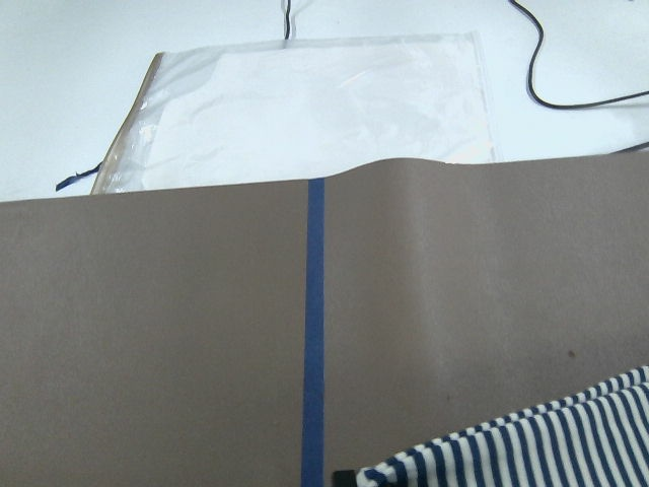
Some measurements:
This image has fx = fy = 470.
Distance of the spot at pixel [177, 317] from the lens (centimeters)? 25.7 cm.
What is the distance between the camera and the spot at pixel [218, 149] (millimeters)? 466 mm.
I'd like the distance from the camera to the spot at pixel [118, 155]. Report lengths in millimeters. 480 mm.
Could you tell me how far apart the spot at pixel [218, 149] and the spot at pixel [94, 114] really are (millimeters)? 169 mm.
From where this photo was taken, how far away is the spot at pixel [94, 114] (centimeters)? 52.3 cm.
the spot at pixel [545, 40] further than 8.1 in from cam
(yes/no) Yes.
